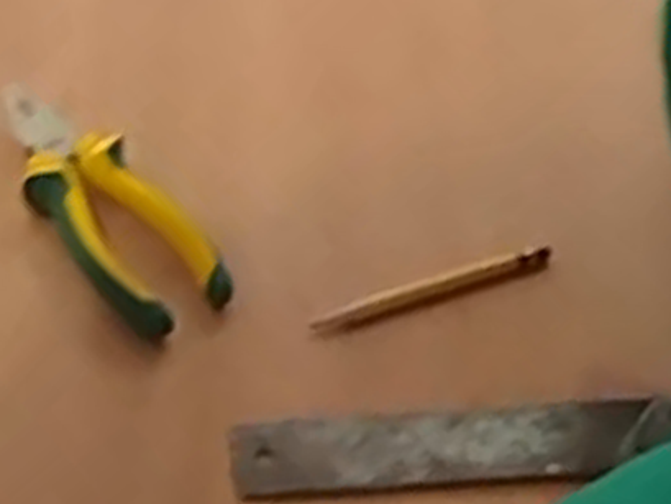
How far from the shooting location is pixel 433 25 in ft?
2.433

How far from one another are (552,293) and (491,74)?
7.07 inches

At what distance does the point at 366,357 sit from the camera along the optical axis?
544 millimetres

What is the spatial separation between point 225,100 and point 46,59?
9.4 centimetres

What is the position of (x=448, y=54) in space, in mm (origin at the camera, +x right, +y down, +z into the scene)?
(63, -111, 724)

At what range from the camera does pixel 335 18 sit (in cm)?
72.6

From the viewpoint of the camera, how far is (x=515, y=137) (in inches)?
26.06

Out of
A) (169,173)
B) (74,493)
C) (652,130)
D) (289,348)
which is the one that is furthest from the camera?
(652,130)

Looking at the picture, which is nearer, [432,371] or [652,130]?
[432,371]

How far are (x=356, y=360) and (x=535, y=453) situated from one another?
0.272 ft

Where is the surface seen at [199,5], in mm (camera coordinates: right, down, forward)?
(-76, -137, 703)

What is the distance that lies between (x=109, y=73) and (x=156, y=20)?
54mm

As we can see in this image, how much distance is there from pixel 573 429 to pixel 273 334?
0.129 metres

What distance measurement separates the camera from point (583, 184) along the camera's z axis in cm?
63.1

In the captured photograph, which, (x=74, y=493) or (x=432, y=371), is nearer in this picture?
(x=74, y=493)

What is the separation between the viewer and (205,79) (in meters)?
0.663

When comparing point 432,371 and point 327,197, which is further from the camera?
point 327,197

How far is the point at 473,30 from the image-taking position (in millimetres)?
748

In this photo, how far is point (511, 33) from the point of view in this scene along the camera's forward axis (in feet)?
2.463

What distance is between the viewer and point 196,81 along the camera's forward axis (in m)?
0.658

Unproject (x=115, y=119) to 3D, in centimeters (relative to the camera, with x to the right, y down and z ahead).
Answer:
(-10.9, -6.6, 62.3)

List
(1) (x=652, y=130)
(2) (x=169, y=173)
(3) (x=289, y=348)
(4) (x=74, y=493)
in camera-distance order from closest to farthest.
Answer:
1. (4) (x=74, y=493)
2. (3) (x=289, y=348)
3. (2) (x=169, y=173)
4. (1) (x=652, y=130)

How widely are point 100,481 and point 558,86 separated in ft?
1.179
